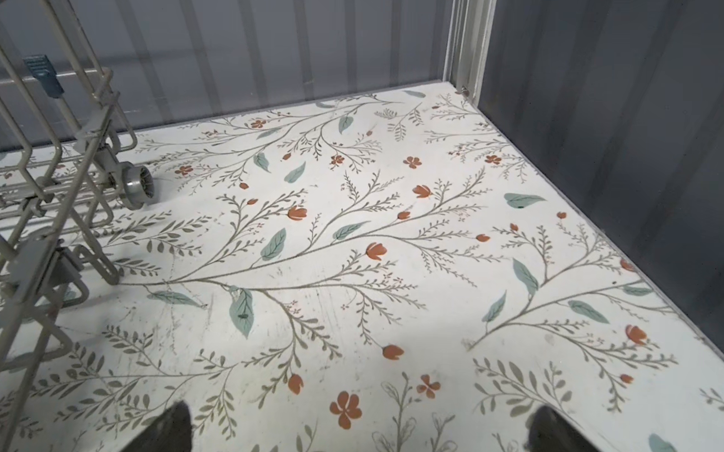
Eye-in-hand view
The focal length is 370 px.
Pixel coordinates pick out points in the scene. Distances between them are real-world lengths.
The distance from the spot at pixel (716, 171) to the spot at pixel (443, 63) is thirty-three centimetres.
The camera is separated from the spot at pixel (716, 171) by twenty-four centimetres.
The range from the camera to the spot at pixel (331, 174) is thirty-four centimetres.
